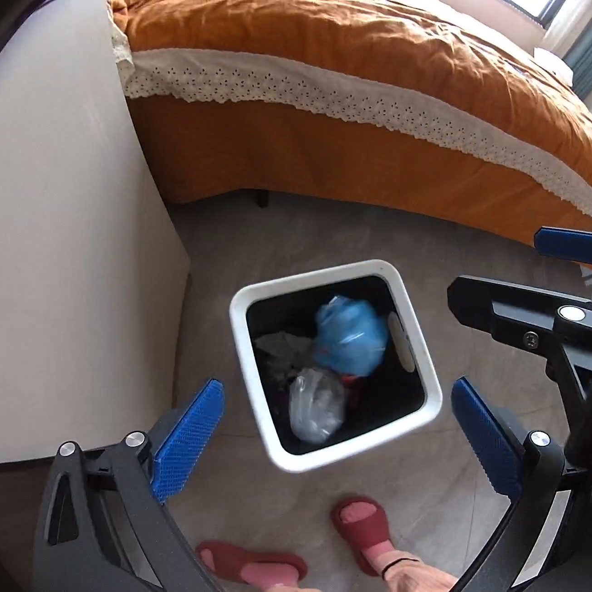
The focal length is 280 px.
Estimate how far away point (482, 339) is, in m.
0.69
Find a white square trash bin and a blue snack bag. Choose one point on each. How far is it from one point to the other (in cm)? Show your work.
White square trash bin: pixel (401, 395), depth: about 36.3 cm
Blue snack bag: pixel (350, 342), depth: about 31.2 cm
Gap across the image: about 11.0 cm
Depth gap = 36.3 - 31.2 = 5.1 cm
Total distance = sqrt(gap across the image^2 + depth gap^2) = sqrt(11.0^2 + 5.1^2) = 12.1 cm
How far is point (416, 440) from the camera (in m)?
0.57
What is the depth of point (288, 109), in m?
0.34
